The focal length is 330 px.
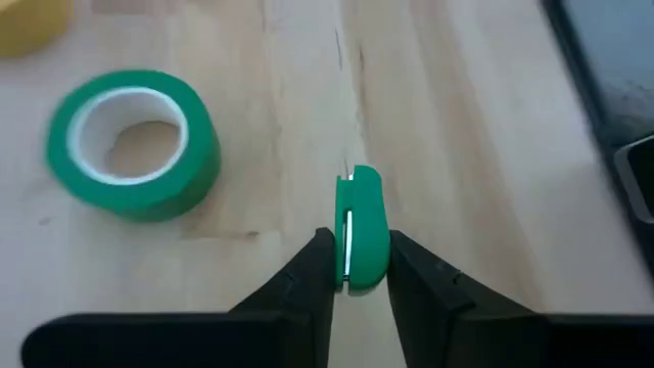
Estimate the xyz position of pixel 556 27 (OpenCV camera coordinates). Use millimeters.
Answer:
(153, -108, 221)

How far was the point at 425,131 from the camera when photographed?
0.577ft

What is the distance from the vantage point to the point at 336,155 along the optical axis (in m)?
0.162

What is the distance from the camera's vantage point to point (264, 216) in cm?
14.7

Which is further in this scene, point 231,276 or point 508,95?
point 508,95

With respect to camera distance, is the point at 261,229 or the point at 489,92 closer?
the point at 261,229

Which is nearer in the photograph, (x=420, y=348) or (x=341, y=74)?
(x=420, y=348)

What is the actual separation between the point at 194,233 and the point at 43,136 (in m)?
0.078

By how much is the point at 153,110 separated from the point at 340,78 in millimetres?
92

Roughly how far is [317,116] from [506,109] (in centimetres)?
11.2

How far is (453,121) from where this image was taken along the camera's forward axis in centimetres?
18.1

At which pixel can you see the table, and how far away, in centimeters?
(460,122), 18.2 centimeters

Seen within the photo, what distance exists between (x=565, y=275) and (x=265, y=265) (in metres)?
0.149

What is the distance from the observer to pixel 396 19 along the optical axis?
0.196 m

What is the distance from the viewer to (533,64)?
8.12 inches

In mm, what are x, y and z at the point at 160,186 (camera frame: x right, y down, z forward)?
(-63, 0, 123)

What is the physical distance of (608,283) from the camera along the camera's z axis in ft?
0.553

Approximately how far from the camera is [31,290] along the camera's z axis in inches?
4.85
